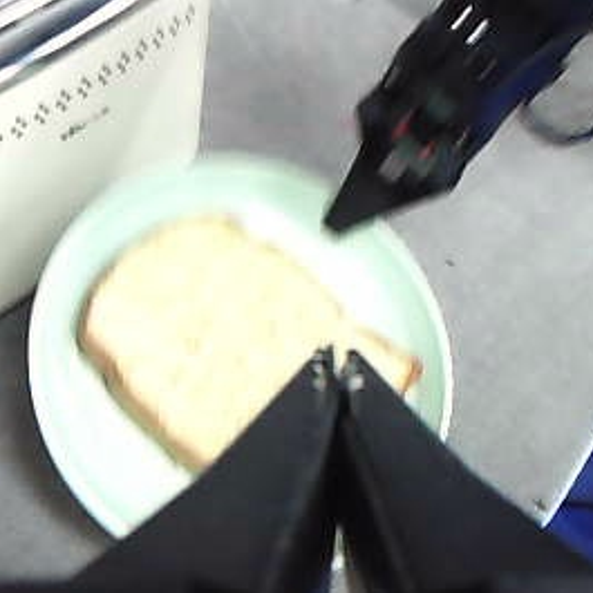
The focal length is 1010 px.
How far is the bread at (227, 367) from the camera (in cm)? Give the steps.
Real size ~ 11.9 cm
Endpoints: (165, 445), (306, 271)
Size in pixels = sqrt((306 - 165)**2 + (445 - 271)**2) = 224 px
Depth = focal length * real size / size in pixels = 1010 * 11.9 / 224 = 53.7 cm
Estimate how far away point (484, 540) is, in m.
0.083
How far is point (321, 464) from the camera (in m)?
0.103
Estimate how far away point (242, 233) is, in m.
0.556
